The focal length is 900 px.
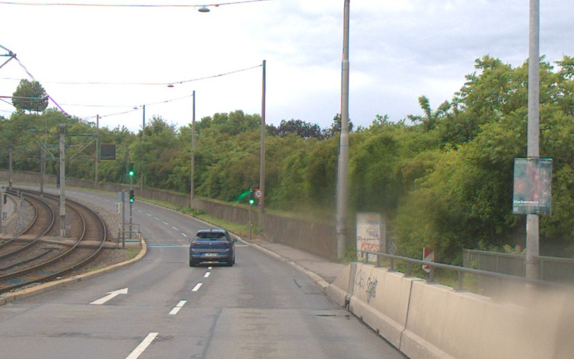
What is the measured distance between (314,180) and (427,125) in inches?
352

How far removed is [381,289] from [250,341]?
10.2 feet

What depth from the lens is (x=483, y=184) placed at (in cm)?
2421

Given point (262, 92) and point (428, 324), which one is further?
point (262, 92)

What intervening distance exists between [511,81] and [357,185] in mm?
18613

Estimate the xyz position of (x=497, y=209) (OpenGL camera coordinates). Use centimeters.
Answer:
(565, -77, -2427)

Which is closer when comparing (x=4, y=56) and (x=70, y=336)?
(x=70, y=336)

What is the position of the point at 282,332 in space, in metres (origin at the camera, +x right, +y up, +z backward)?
(-0.07, -2.18, -13.44)

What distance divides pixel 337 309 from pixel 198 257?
61.9ft

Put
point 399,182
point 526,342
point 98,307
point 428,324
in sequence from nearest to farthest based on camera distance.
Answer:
1. point 526,342
2. point 428,324
3. point 98,307
4. point 399,182

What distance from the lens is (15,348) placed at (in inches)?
447

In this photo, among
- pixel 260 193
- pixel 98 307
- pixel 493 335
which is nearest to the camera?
pixel 493 335

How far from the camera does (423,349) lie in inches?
415

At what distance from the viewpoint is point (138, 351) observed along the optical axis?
36.9ft

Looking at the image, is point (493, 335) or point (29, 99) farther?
point (29, 99)

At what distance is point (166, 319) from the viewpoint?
1522cm

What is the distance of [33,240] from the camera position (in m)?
54.0

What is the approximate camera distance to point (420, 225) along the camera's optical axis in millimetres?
26344

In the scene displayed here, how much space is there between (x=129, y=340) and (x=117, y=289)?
32.8 ft

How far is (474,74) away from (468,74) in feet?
0.59

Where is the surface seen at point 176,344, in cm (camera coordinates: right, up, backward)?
(-147, -209, -1194)

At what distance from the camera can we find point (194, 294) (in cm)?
2069

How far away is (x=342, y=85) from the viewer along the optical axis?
38.0 metres
